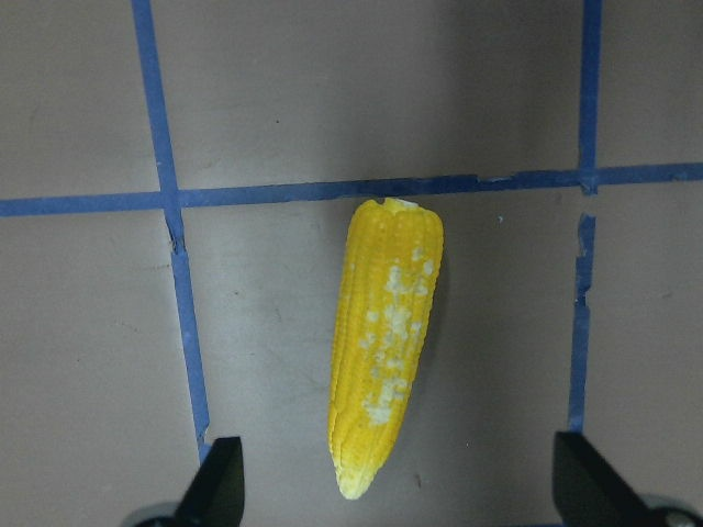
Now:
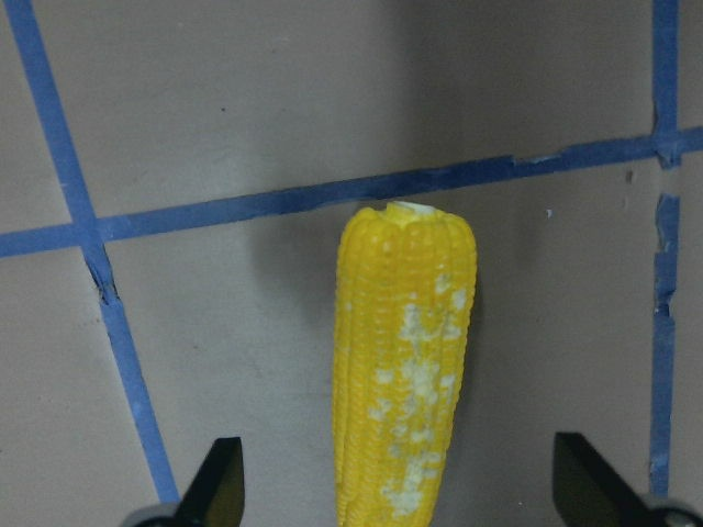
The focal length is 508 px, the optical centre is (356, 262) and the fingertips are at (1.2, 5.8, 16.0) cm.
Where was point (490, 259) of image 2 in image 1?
[456, 248]
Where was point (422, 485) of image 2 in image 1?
[392, 404]
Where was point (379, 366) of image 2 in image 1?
[369, 309]
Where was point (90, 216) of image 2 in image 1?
[174, 188]
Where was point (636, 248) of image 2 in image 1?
[562, 251]
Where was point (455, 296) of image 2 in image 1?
[425, 265]
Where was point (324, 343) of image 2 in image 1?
[330, 299]
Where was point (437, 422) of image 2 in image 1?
[406, 356]
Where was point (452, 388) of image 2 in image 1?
[418, 332]
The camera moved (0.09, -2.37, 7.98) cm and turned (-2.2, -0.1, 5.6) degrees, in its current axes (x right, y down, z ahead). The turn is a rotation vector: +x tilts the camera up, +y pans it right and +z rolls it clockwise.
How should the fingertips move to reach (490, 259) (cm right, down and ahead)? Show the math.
Match in image 1: (456, 248)
Lens distortion: small
With the camera's turn undone = (456, 248) rotated by (2.2, 0.1, -5.6) degrees = (454, 219)
Disparity in y = 219 − 259 = -40 px
Pixels from centre = 219 − 262 = -43 px
Depth = (focal length × move down − pixels from centre × move ahead) / disparity = (508 × (-2.37) − (-43) × 7.98) / (-40) = (-1203.96 − (-343.14)) / (-40) = -860.82 / (-40) = 21.5 cm
Right of the camera = (x − centre x) × depth / focal length = (490 − 356) × 21.5 / 508 = 5.7 cm
Down from the camera = (y − centre y) × depth / focal length = (259 − 262) × 21.5 / 508 = -0.1 cm
From the fingertips = (right, down, depth) − fingertips = (5.7, -0.1, 21.5) − (1.2, 5.8, 16.0) = (4.5, -5.9, 5.5) cm
Between the fingers? no
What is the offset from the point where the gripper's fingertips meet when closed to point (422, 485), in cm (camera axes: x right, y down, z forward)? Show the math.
Match in image 1: (392, 404)
Lens distortion: small
With the camera's turn undone = (392, 404) rotated by (2.2, 0.1, -5.6) degrees = (405, 379)
Disparity in y = 379 − 485 = -106 px
Pixels from centre = 379 − 262 = 117 px
Depth = (focal length × move down − pixels from centre × move ahead) / disparity = (508 × (-2.37) − 117 × 7.98) / (-106) = (-1203.96 − 933.66) / (-106) = -2137.62 / (-106) = 20.2 cm
Right of the camera = (x − centre x) × depth / focal length = (422 − 356) × 20.2 / 508 = 2.6 cm
Down from the camera = (y − centre y) × depth / focal length = (485 − 262) × 20.2 / 508 = 8.9 cm
From the fingertips = (right, down, depth) − fingertips = (2.6, 8.9, 20.2) − (1.2, 5.8, 16.0) = (1.4, 3.1, 4.2) cm
Between the fingers? no
